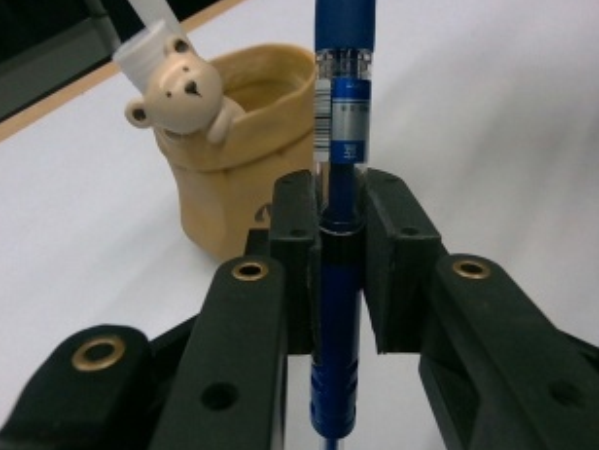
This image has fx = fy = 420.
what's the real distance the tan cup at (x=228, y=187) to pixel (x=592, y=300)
0.15 metres

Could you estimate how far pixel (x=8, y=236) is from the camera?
0.27 metres

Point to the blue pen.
(x=345, y=100)

